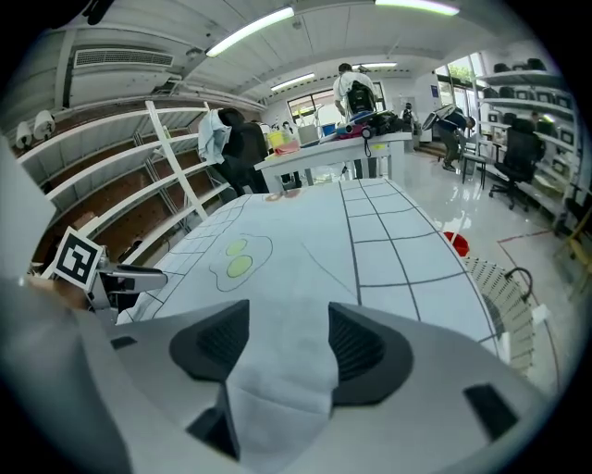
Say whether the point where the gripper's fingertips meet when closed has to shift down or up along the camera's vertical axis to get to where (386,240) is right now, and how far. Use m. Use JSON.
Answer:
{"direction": "up", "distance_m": 0.048}

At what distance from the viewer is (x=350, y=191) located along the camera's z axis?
1.006 feet

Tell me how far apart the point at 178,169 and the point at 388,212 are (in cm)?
190.6

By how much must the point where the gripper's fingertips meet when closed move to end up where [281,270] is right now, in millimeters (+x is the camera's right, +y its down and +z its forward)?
(0, -8, 75)

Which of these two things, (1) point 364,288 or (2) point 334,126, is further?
(2) point 334,126

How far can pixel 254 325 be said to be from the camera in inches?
5.07

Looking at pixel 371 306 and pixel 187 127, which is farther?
pixel 187 127

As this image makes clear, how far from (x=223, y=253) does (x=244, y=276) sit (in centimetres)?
9.9

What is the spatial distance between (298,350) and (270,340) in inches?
1.12

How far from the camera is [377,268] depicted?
0.442 ft

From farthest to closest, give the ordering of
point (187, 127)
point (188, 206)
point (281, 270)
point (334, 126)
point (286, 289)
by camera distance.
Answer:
1. point (187, 127)
2. point (188, 206)
3. point (334, 126)
4. point (281, 270)
5. point (286, 289)

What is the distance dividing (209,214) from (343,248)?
265.5cm

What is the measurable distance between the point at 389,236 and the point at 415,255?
4.3 centimetres

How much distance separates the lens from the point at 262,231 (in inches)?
11.08

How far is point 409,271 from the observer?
0.379 ft

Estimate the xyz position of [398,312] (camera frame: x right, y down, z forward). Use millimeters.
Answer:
(96, 66, 93)

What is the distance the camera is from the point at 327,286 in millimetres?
141

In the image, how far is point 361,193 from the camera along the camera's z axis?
282mm

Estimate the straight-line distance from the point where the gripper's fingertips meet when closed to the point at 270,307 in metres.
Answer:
0.044

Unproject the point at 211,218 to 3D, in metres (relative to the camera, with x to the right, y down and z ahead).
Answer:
(-0.284, -0.069, 0.484)

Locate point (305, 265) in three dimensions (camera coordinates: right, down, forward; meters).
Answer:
(0.024, 0.037, 0.176)

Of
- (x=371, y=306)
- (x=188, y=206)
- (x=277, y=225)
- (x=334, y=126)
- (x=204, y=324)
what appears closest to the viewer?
(x=204, y=324)

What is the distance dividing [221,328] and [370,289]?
0.131m

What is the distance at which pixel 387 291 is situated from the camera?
11.2 cm

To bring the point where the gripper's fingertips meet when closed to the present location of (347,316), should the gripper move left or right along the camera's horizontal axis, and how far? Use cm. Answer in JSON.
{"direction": "right", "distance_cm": 4.1}

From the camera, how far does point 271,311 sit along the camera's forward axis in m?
0.137

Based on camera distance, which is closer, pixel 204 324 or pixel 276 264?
pixel 204 324
